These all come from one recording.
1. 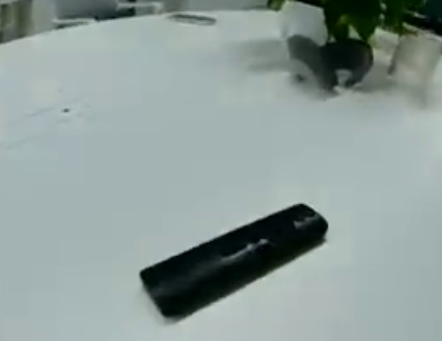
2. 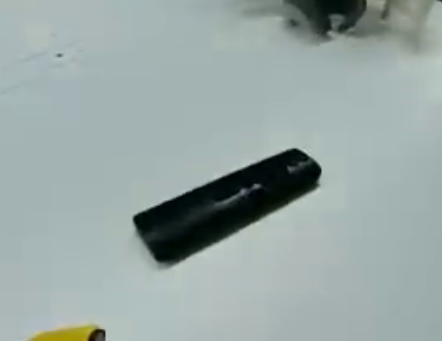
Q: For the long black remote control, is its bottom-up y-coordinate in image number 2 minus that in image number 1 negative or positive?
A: positive
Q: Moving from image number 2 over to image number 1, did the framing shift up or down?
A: up
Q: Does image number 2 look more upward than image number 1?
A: no
